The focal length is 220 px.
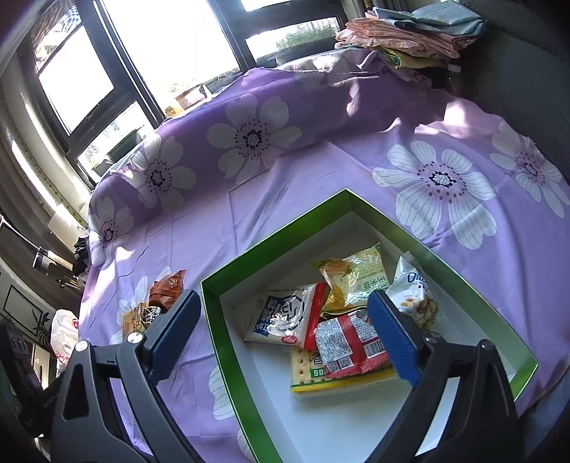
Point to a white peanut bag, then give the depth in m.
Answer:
(415, 291), 0.149 m

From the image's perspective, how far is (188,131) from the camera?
0.496 m

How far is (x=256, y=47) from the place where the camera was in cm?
85.9

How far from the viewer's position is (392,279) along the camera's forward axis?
207 millimetres

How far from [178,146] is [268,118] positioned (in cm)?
25.4

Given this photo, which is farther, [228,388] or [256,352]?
[256,352]

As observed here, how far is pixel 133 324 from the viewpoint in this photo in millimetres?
280

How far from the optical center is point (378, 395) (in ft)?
0.475

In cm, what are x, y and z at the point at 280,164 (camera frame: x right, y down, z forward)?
(-1.2, -14.1, 43.8)

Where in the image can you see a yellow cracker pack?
(320, 377)

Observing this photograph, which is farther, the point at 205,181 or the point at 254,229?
the point at 205,181

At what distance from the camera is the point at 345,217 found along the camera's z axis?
259 mm

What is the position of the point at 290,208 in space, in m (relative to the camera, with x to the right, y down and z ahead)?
(0.006, -0.038, 0.358)

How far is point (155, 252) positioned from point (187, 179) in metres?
0.228

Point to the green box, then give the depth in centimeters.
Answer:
(213, 320), 19.6 centimeters

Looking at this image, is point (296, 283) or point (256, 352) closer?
point (256, 352)

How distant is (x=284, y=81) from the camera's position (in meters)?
0.451

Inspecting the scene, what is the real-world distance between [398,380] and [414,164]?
1.085ft

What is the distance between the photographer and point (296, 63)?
431 millimetres

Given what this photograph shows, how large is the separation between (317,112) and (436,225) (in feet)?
1.238

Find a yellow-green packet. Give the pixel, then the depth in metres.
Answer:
(356, 281), 0.208 metres
